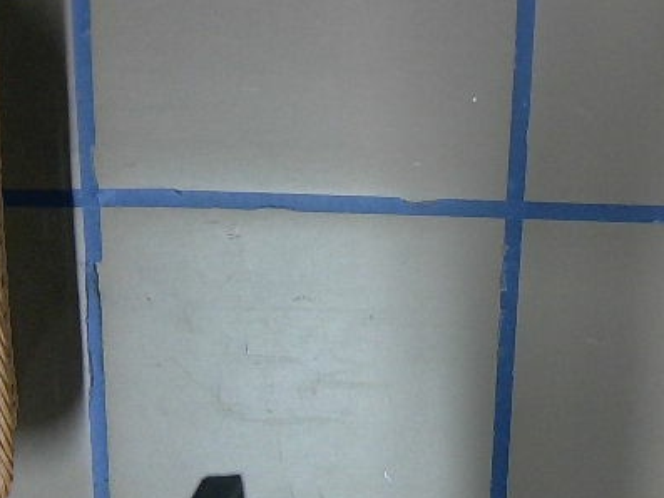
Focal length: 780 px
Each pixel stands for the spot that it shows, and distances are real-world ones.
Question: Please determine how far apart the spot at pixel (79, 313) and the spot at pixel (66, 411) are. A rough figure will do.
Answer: 61 mm

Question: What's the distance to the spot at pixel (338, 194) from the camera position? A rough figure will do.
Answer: 442 mm

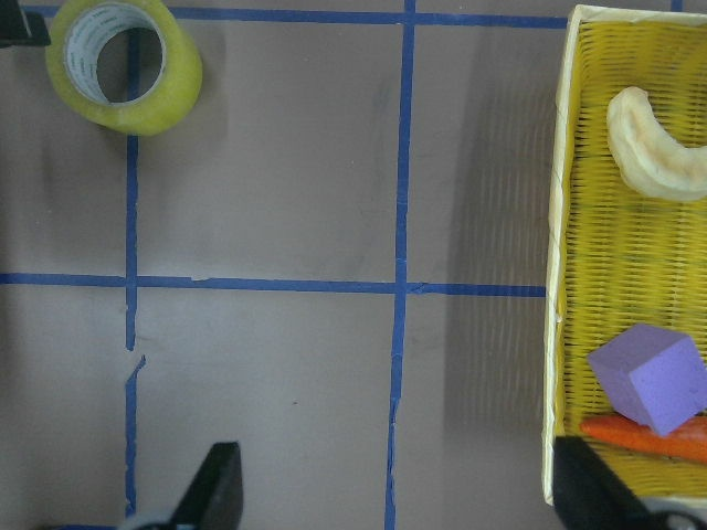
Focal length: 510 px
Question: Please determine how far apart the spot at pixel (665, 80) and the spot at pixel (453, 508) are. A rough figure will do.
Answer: 428 mm

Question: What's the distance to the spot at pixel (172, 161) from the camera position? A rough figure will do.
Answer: 458 mm

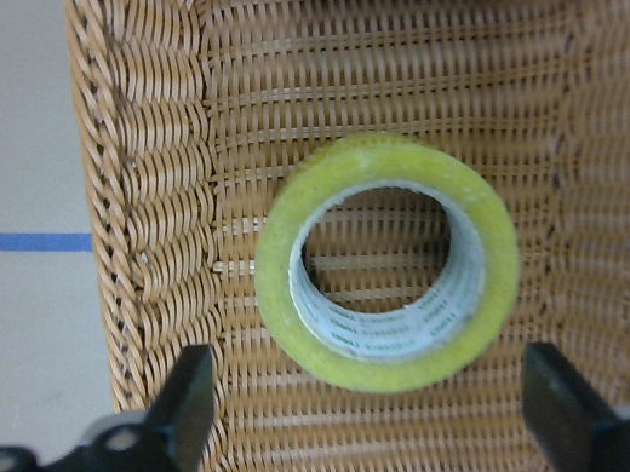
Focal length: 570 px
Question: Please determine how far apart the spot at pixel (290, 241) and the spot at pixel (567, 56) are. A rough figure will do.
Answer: 153 mm

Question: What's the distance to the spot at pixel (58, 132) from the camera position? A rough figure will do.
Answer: 277 mm

